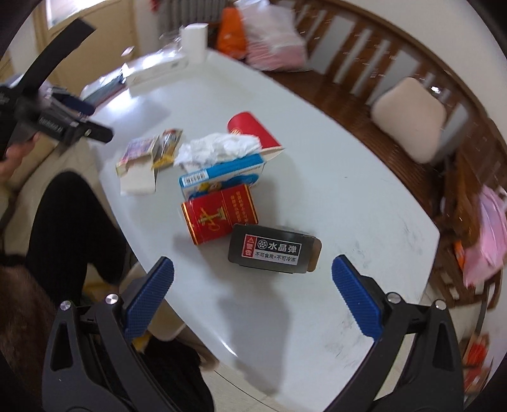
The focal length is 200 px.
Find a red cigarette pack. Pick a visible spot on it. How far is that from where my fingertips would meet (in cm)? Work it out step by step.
Where the fingertips would meet: pixel (255, 257), depth ≈ 12.9 cm
Red cigarette pack: pixel (212, 215), depth ≈ 23.1 cm
Ahead = object depth - fingertip depth = 23.1 - 12.9 = 10.2 cm
Right of the fingertips ≈ -5.1 cm
Down from the fingertips ≈ -2.3 cm
Straight-line distance = √(ahead² + right² + down²) = √(10.2² + (-5.1)² + (-2.3)²) = 11.6 cm
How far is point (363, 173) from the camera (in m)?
0.345
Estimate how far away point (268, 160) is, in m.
0.320
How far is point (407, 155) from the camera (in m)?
0.763
